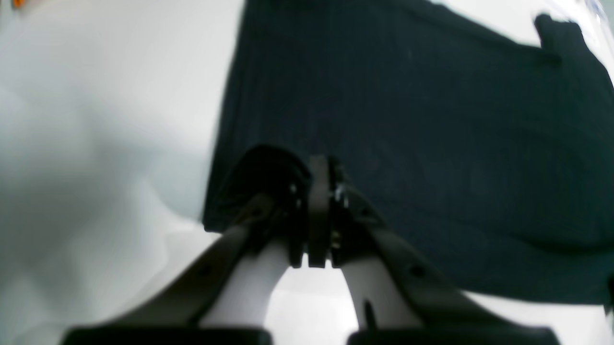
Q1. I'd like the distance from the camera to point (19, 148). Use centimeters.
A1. Roughly 17.6 centimetres from the viewpoint.

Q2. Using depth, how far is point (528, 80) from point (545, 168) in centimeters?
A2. It's about 12.5 centimetres.

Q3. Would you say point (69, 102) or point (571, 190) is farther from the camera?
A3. The farther one is point (571, 190).

